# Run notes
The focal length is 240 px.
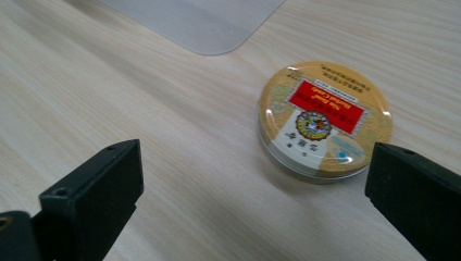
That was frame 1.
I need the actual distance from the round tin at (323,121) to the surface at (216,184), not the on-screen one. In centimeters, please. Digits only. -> 7
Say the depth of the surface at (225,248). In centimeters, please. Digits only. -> 12
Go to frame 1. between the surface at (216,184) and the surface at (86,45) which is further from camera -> surface at (86,45)
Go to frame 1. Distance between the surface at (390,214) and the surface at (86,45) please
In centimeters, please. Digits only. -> 22
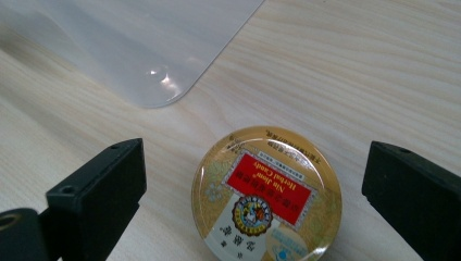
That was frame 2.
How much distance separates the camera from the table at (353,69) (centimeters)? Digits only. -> 16
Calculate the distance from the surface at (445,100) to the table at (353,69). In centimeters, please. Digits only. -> 6
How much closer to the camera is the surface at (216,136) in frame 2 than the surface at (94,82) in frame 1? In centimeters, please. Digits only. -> 2
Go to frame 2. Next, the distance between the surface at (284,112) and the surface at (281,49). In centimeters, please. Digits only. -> 5
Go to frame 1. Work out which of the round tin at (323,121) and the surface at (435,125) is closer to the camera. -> round tin at (323,121)
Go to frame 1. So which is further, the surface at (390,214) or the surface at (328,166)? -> surface at (328,166)
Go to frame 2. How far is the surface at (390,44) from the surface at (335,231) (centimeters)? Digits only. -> 15
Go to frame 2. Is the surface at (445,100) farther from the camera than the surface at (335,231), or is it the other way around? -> surface at (445,100)
